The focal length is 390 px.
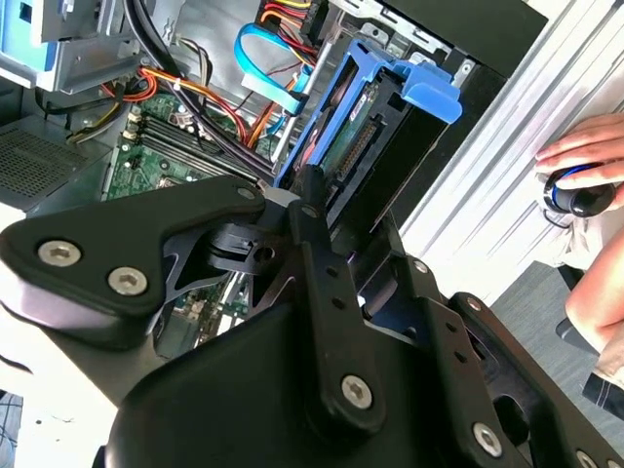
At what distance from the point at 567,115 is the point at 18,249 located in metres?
0.49

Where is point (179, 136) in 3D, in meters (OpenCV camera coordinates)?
(-0.137, -0.099, 0.401)

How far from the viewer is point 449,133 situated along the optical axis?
0.24 meters

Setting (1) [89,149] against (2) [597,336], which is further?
(2) [597,336]

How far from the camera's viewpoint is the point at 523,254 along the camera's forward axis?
1.624 ft

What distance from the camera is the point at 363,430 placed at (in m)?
0.06

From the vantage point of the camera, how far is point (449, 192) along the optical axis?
1.489 ft

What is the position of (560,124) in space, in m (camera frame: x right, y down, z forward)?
(0.268, -0.116, 0.411)

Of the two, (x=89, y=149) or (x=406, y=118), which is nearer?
(x=406, y=118)

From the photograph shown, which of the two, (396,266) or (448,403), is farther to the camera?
(396,266)

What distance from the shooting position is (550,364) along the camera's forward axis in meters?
1.81

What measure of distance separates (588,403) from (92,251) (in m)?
2.50

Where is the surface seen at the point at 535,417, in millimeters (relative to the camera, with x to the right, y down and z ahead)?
(53, 44, 91)

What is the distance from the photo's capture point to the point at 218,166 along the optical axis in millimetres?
418

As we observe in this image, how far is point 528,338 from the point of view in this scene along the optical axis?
1721mm

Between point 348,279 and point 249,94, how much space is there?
350 millimetres

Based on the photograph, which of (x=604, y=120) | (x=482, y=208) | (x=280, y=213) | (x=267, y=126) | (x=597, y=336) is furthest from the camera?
(x=597, y=336)

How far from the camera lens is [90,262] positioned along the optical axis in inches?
2.68

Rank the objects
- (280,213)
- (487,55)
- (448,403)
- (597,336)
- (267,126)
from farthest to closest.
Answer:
(597,336), (267,126), (487,55), (280,213), (448,403)

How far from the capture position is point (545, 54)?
1.242 feet

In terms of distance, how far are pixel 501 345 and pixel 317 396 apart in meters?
0.07

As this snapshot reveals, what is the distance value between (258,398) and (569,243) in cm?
76.7

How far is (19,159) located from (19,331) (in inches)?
13.97
